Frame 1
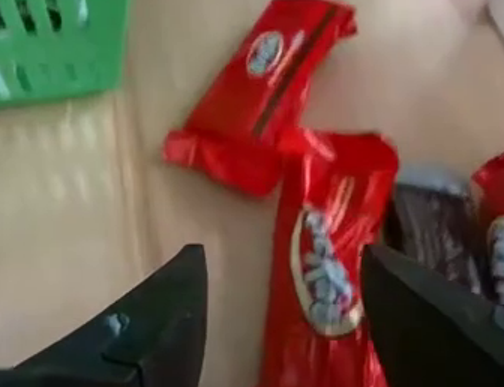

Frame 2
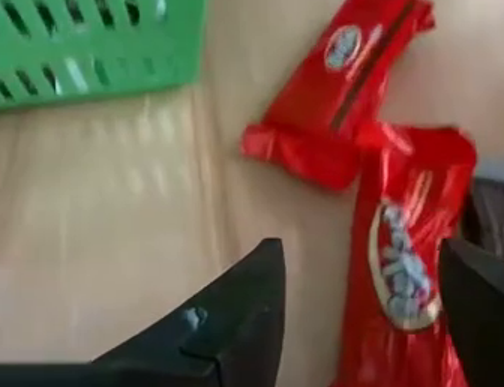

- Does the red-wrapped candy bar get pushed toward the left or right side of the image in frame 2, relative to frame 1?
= right
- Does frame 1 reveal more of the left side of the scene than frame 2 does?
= no
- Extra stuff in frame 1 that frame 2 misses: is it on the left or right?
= right
